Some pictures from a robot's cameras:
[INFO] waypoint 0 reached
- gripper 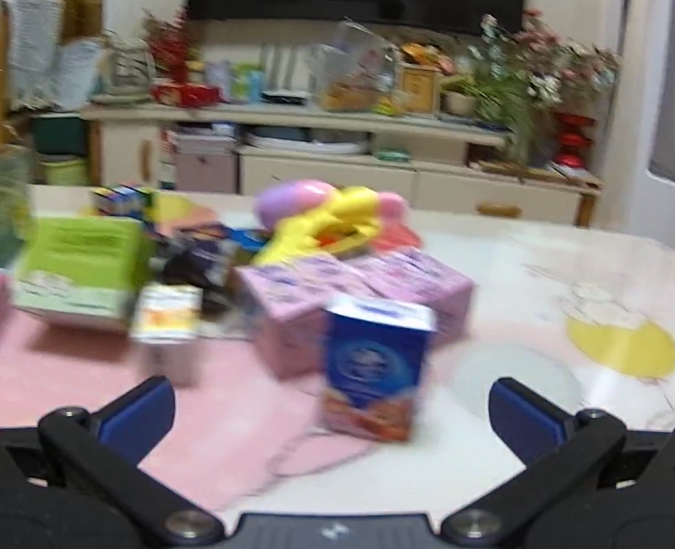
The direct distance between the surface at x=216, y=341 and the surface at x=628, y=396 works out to 10.9 inches.
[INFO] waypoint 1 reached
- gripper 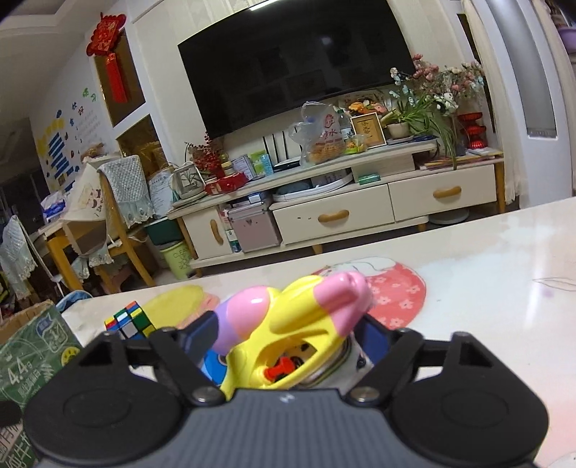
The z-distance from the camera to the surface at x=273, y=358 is 5.2 inches.
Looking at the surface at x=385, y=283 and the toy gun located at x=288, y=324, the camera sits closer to the toy gun located at x=288, y=324.
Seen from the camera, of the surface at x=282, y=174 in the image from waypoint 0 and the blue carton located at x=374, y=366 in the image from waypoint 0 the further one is the surface at x=282, y=174 in the image from waypoint 0.
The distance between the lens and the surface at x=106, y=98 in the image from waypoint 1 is 53.6 inches.
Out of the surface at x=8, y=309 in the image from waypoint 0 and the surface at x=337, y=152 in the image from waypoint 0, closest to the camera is the surface at x=8, y=309 in the image from waypoint 0.
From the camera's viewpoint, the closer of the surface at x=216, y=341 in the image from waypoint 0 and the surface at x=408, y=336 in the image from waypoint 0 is the surface at x=408, y=336 in the image from waypoint 0.
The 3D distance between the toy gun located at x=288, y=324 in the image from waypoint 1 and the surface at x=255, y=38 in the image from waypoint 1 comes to 58.8 inches.
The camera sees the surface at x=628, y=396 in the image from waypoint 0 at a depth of 10.4 inches.
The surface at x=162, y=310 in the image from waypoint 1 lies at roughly 13.4 inches from the camera.
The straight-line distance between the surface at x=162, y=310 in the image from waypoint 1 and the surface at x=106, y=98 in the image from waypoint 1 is 76.1 inches.
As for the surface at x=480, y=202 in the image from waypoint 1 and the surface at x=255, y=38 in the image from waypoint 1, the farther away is the surface at x=255, y=38 in the image from waypoint 1.
